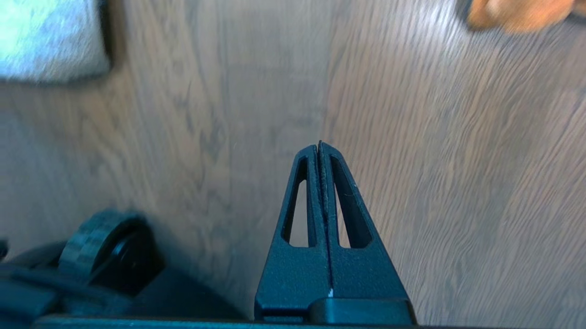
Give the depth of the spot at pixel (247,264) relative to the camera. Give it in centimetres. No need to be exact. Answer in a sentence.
The distance from the camera to the spot at pixel (247,264) is 50 cm.
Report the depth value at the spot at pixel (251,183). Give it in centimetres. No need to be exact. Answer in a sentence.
The spot at pixel (251,183) lies at roughly 44 cm from the camera.
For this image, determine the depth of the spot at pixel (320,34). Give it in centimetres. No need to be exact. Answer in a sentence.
Measured from the camera, the spot at pixel (320,34) is 34 cm away.
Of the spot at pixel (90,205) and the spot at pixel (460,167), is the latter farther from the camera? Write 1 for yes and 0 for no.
0
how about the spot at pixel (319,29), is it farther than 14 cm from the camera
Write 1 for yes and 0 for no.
1
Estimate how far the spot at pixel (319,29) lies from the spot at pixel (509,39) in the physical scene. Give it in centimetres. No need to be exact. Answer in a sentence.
The real-world distance between the spot at pixel (509,39) and the spot at pixel (319,29) is approximately 20 cm.
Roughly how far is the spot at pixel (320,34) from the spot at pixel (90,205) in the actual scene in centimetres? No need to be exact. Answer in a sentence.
Between the spot at pixel (320,34) and the spot at pixel (90,205), the distance is 49 cm.
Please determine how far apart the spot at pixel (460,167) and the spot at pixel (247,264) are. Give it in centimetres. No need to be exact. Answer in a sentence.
The segment joining the spot at pixel (460,167) and the spot at pixel (247,264) has a length of 36 cm.
